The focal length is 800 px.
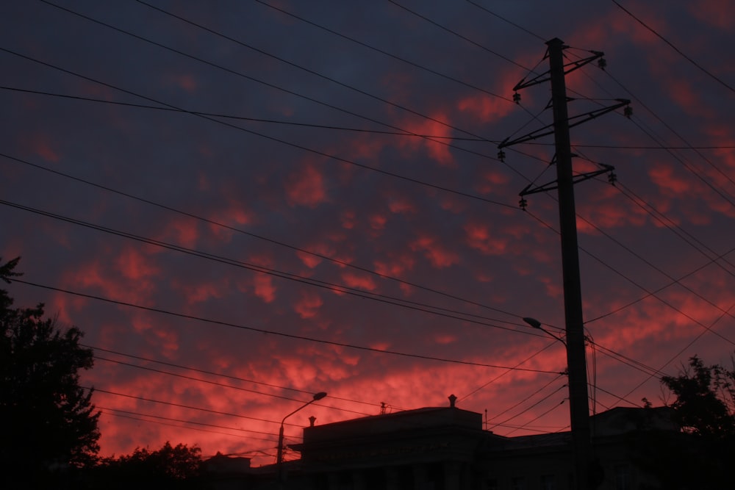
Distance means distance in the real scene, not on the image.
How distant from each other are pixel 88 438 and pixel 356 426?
28.1 metres

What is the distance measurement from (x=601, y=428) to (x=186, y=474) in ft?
93.6

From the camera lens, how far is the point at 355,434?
217ft

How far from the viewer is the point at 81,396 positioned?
41.6 m

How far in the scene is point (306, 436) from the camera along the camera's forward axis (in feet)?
235

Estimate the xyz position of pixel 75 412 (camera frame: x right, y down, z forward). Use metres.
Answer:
(-15.01, 8.61, 41.25)

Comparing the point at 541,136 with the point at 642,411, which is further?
the point at 642,411

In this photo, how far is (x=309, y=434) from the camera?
2805 inches

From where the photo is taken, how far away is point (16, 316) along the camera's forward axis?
4062 cm

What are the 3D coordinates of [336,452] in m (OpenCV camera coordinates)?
(-2.61, 17.40, 67.19)

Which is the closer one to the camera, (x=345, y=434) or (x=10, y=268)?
(x=10, y=268)

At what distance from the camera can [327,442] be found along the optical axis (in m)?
68.0

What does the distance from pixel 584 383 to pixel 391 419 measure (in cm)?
4295

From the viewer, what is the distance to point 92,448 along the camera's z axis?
143 feet

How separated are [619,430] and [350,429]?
950 inches

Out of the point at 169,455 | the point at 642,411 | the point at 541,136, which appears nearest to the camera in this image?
the point at 541,136

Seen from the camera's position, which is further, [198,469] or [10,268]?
[198,469]

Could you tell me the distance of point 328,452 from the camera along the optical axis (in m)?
68.0

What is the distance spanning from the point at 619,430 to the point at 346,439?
77.6 ft

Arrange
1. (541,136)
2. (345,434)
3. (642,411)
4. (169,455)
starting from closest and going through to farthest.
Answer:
(541,136) < (642,411) < (169,455) < (345,434)

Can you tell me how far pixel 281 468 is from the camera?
40.5m

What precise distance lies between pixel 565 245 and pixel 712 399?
13369mm

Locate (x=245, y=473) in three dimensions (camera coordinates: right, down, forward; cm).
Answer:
(-1177, 2212, 7769)
